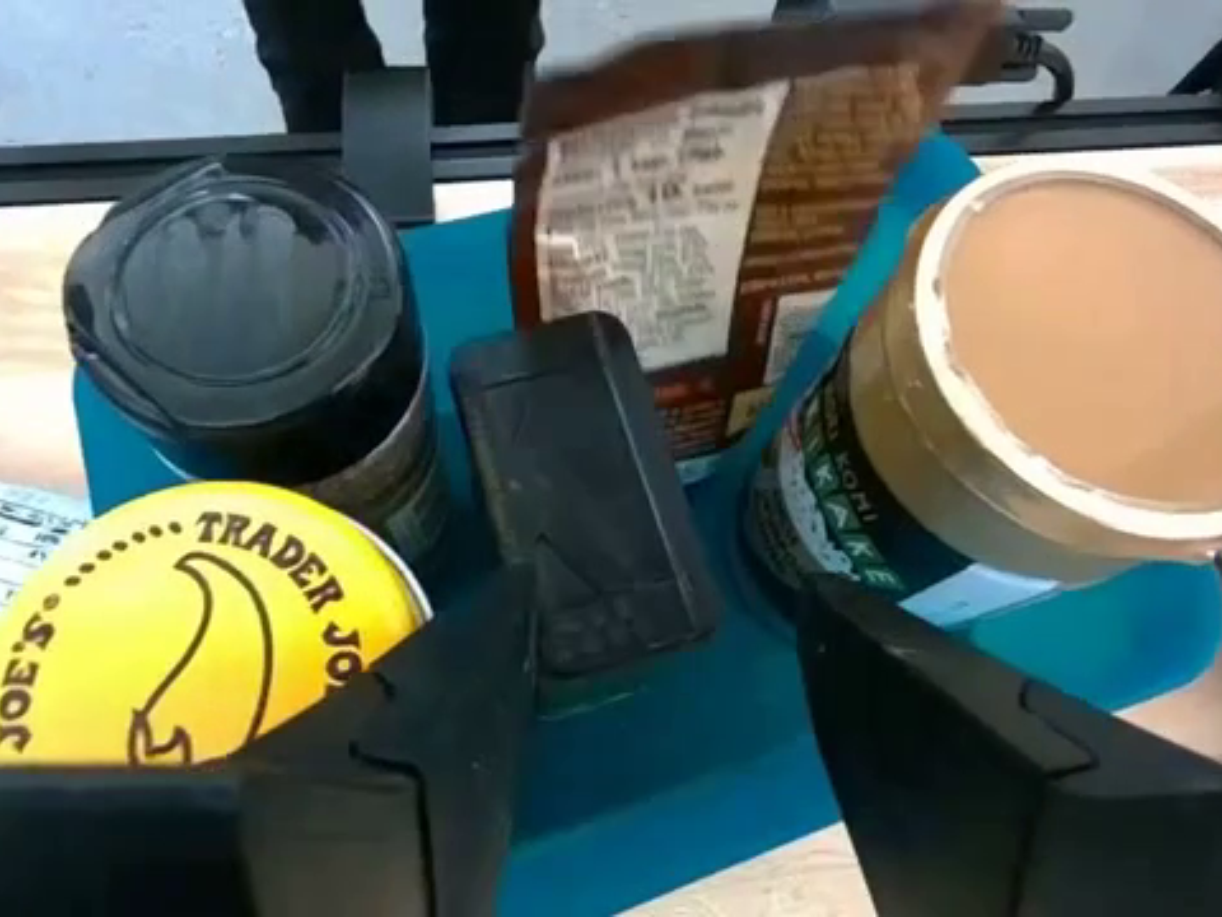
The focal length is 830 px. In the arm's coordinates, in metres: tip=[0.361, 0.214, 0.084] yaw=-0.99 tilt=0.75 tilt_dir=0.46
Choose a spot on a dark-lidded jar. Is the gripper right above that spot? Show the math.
Dark-lidded jar: pixel (245, 334)
Spot straight below the gripper: (666, 608)
Gap right in the image: about -0.056 m
Gap up in the image: about 0.030 m
Image right, in the arm's axes = (cos(yaw), sin(yaw)) = (cos(-0.99), sin(-0.99)) = (0.549, -0.836)
Image up, in the arm's axes = (-sin(yaw), cos(yaw)) = (0.836, 0.549)
Move = gap right * image right + gap up * image up = -0.056 * (0.549, -0.836) + 0.030 * (0.836, 0.549) = (-0.006, 0.063) m
Target = tip + move = (0.361, 0.214) + (-0.006, 0.063) = (0.355, 0.277) m
Distance to move = sqrt((-0.006)^2 + 0.063^2) = 0.063 m
Lined up (within 0.02 m)? 0.063 >= 0.02, so no
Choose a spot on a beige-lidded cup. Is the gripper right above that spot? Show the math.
Beige-lidded cup: pixel (1060, 421)
Spot straight below the gripper: (666, 608)
Gap right in the image: about 0.046 m
Gap up in the image: about 0.021 m
Image right, in the arm's axes = (cos(yaw), sin(yaw)) = (cos(-0.99), sin(-0.99)) = (0.549, -0.836)
Image up, in the arm's axes = (-sin(yaw), cos(yaw)) = (0.836, 0.549)
Move = gap right * image right + gap up * image up = 0.046 * (0.549, -0.836) + 0.021 * (0.836, 0.549) = (0.043, -0.027) m
Target = tip + move = (0.361, 0.214) + (0.043, -0.027) = (0.404, 0.187) m
Distance to move = sqrt(0.043^2 + (-0.027)^2) = 0.051 m
Lined up (within 0.02 m)? 0.051 >= 0.02, so no
